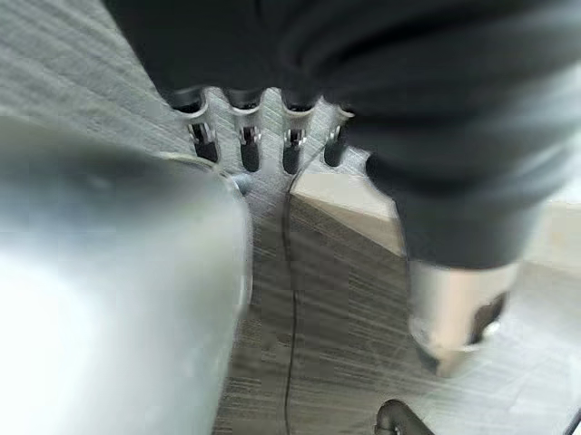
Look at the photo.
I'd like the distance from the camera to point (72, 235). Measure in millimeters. Roughly 109 mm.
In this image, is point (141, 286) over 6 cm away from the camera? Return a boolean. true
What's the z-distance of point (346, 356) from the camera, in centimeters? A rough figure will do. Maybe 93 cm.
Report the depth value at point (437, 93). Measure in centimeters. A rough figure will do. Close to 4 cm.
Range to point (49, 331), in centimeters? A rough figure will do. Approximately 9 cm.
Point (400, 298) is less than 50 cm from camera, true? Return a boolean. false
